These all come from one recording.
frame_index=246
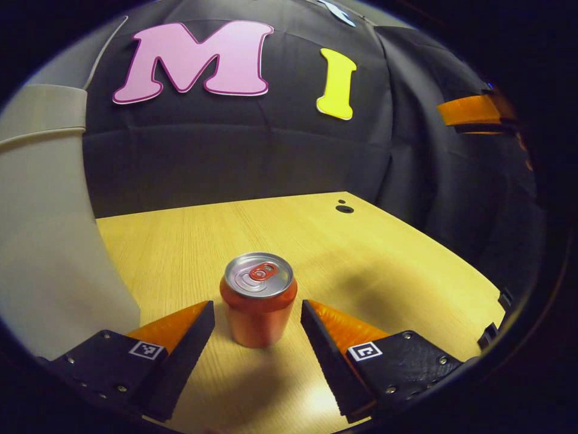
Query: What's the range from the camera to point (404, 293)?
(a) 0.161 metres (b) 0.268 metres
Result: (b) 0.268 metres
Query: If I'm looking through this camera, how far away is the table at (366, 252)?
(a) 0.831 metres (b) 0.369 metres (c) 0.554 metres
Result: (b) 0.369 metres
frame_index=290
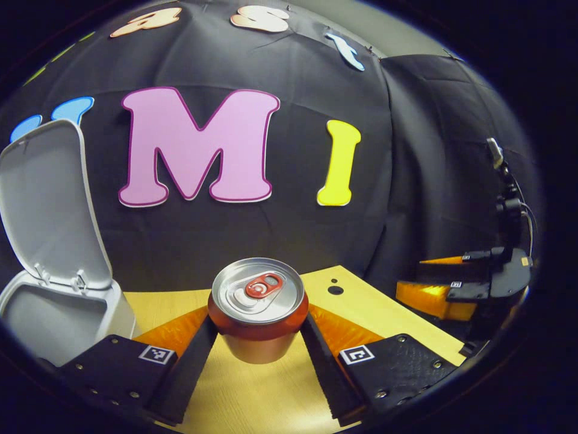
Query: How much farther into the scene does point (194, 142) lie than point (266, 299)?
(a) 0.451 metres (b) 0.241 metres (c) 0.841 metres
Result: (b) 0.241 metres
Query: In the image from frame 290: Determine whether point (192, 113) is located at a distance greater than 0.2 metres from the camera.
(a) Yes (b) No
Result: (a) Yes
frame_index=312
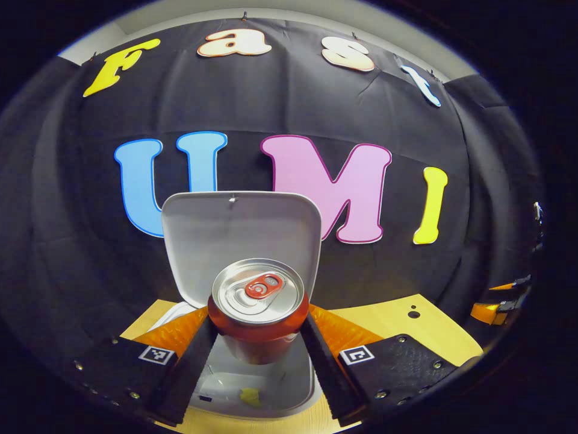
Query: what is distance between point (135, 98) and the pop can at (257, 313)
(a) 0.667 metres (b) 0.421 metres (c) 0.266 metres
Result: (a) 0.667 metres
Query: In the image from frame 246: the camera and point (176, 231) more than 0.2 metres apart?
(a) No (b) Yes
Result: (b) Yes
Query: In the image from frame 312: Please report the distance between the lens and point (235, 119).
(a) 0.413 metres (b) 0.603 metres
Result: (a) 0.413 metres
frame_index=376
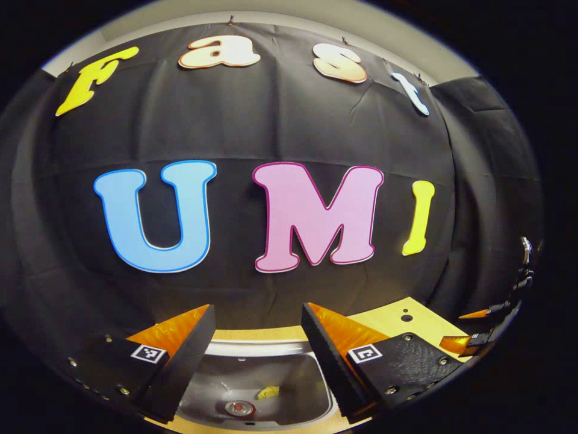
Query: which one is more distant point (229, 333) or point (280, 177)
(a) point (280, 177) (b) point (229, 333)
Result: (b) point (229, 333)
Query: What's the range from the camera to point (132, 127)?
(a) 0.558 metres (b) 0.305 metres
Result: (b) 0.305 metres
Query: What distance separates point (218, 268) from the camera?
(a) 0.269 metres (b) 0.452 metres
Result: (b) 0.452 metres
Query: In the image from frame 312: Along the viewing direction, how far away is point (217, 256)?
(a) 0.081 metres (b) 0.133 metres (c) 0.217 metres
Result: (c) 0.217 metres
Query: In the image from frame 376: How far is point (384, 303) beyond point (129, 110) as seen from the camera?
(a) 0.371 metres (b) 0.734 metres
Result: (a) 0.371 metres
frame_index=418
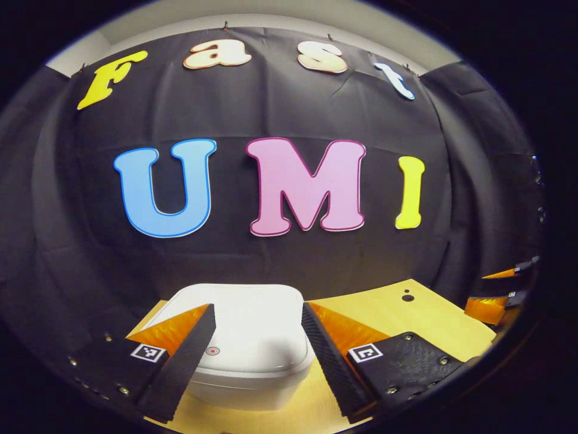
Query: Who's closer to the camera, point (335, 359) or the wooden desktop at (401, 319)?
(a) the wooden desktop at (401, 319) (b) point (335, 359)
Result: (b) point (335, 359)
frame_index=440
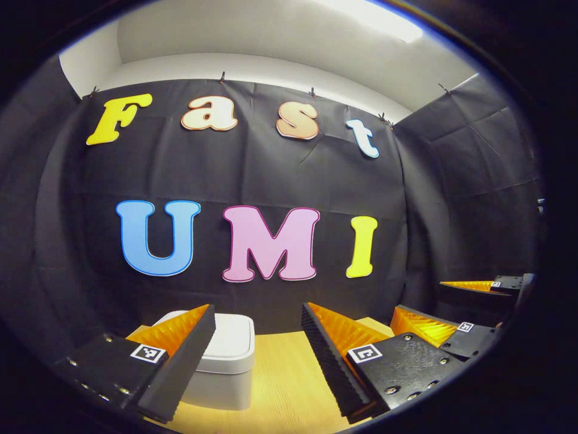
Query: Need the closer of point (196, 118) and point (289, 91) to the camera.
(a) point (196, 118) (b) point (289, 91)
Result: (a) point (196, 118)
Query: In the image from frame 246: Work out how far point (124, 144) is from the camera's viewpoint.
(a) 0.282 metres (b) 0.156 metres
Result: (a) 0.282 metres
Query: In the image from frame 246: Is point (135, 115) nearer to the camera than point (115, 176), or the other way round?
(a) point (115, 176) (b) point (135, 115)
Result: (b) point (135, 115)
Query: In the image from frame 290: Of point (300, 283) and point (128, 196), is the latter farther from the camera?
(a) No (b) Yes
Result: (b) Yes
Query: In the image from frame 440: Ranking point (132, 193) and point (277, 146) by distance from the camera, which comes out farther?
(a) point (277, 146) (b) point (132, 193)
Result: (a) point (277, 146)
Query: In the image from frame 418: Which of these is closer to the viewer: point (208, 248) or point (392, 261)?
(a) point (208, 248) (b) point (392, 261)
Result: (a) point (208, 248)
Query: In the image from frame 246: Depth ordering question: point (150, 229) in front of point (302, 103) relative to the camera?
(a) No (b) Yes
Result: (b) Yes
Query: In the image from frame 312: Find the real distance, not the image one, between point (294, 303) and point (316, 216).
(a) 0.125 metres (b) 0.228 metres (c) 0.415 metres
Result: (a) 0.125 metres
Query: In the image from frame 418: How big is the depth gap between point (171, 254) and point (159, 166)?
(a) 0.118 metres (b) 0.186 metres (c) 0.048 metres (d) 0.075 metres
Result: (d) 0.075 metres
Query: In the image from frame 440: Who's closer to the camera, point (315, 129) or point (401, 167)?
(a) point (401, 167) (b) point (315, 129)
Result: (b) point (315, 129)
